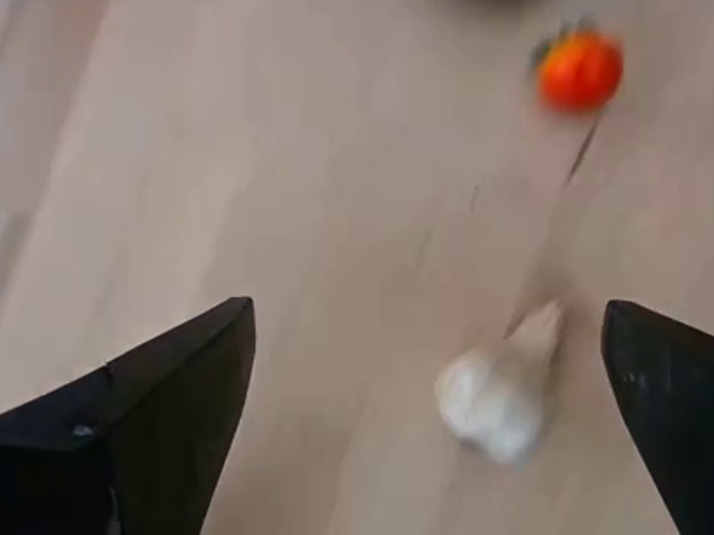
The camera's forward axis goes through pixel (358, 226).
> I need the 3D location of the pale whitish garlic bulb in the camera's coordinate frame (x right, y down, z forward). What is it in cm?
[6.2, 7.6, 26.7]
